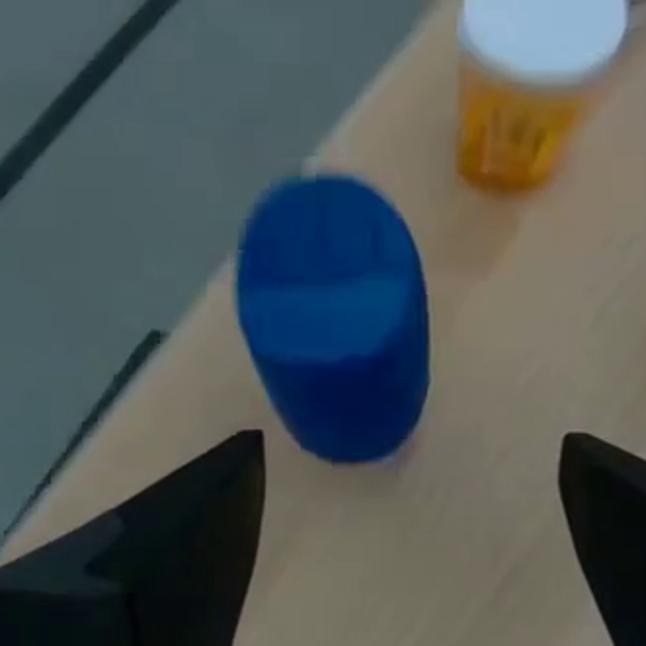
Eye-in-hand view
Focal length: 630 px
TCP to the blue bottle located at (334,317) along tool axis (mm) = 21
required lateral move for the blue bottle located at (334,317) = left
